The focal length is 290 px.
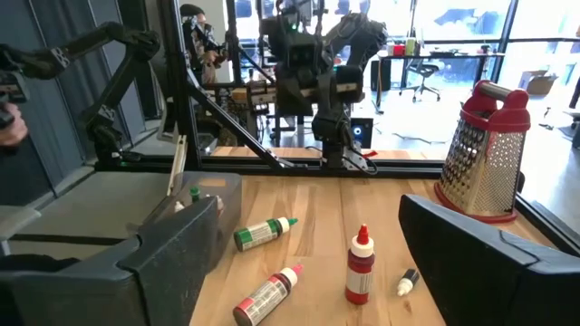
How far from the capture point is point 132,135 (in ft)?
10.98

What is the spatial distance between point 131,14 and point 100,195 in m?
2.11

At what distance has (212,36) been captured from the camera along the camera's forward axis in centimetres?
202.5

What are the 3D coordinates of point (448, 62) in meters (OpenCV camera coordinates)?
(2.108, -1.279, 3.863)

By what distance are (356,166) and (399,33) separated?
3.66 m

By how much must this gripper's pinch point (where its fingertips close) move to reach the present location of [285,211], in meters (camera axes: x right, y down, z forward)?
(-0.017, 0.087, 0.499)

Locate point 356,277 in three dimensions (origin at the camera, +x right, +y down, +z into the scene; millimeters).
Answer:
(88, 152, 380)

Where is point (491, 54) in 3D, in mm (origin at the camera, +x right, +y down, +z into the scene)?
(2517, -1301, 3615)

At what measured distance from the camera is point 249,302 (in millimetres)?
368

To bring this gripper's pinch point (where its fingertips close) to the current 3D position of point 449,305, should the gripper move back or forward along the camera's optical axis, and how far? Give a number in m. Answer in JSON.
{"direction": "back", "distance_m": 0.028}

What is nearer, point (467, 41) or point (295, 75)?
point (295, 75)

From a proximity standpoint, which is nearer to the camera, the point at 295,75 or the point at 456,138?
the point at 295,75

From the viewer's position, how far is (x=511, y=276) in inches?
2.43

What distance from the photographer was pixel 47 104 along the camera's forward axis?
2398mm

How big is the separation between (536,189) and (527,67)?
91.31 inches

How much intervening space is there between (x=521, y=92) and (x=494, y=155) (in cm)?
10.9

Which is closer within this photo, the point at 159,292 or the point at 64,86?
the point at 159,292

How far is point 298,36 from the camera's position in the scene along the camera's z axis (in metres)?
0.45

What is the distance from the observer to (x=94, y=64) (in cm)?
285.0

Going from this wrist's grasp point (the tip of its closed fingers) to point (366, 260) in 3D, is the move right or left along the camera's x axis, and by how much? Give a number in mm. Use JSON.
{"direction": "right", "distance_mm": 87}

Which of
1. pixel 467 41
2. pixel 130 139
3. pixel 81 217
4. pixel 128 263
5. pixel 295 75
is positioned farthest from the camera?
pixel 467 41

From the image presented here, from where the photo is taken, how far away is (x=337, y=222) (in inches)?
22.36

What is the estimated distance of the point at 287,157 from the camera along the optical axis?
0.82m

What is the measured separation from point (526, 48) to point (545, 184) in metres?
2.26

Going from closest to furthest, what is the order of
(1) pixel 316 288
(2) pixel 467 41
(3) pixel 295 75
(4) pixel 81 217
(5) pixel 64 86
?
(1) pixel 316 288 < (3) pixel 295 75 < (4) pixel 81 217 < (5) pixel 64 86 < (2) pixel 467 41

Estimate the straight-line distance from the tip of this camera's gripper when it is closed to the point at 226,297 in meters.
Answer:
0.37

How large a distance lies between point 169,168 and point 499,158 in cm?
74.8
